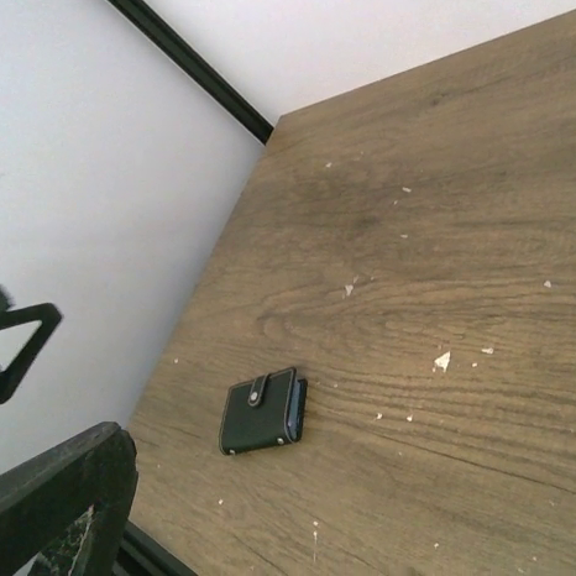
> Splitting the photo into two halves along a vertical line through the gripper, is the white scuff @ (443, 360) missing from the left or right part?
left
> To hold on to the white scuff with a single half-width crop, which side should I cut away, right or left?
left
